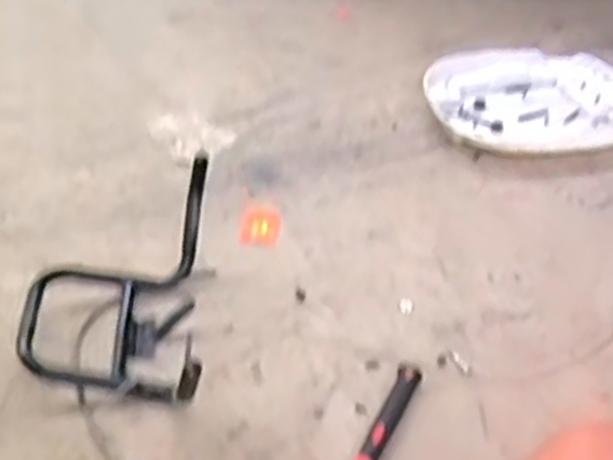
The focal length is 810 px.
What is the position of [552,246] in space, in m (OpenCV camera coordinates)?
(0.329, 0.022, 1.090)

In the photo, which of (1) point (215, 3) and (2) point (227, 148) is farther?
(1) point (215, 3)

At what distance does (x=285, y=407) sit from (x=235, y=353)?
0.09 m

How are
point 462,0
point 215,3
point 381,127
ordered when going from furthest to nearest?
point 462,0 > point 215,3 > point 381,127

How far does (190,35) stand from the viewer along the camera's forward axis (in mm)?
1427

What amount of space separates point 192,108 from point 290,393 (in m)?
0.56

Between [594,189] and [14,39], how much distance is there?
99.9cm

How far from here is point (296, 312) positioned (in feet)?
3.29

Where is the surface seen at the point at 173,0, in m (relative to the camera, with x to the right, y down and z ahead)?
(-0.258, -0.443, 1.553)

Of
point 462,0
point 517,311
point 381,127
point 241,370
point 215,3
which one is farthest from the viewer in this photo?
point 462,0

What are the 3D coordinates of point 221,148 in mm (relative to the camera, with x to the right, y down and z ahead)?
(-129, -124, 1228)

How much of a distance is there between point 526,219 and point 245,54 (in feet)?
1.86

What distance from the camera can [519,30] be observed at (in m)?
1.64

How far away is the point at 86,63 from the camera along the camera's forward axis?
1.35m

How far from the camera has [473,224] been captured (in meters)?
1.12

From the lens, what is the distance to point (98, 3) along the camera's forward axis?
1.52 metres

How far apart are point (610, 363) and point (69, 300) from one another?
64.2 centimetres

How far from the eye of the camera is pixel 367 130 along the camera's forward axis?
1.29 meters

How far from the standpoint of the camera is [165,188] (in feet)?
3.84

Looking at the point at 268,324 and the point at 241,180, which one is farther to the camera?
the point at 241,180

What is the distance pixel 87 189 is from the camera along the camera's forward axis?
3.811 feet

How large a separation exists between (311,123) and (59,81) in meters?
0.42
